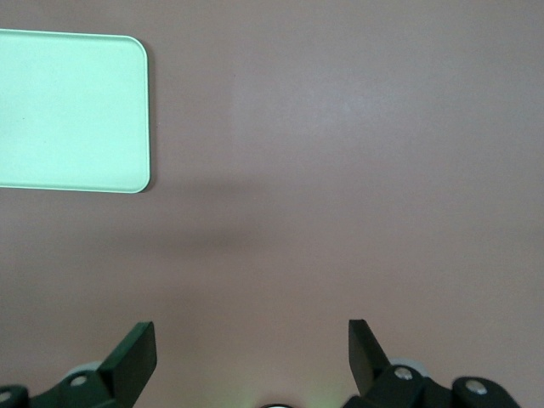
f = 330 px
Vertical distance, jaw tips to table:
44.6 cm
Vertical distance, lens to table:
59.4 cm
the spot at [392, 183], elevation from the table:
0.0 cm
